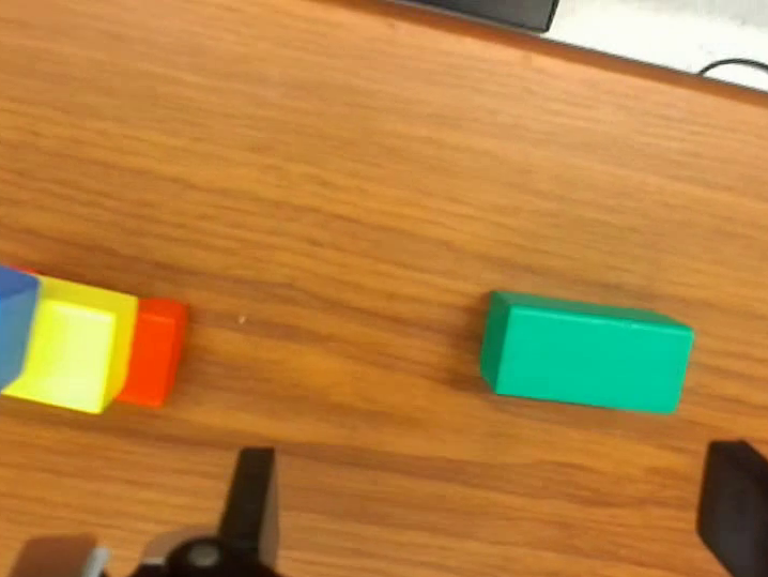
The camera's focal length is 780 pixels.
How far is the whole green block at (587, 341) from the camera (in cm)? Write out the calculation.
True size ≈ 3.4 cm
Endpoints: (579, 405), (593, 303)
Size in pixels = √((593 - 579)² + (405 - 303)²) = 103 px
Distance from the camera = focal length · true size / size in pixels = 780 · 3.4 / 103 = 25.7 cm
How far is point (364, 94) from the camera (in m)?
0.260
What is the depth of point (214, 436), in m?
0.291
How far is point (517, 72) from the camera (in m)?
0.260
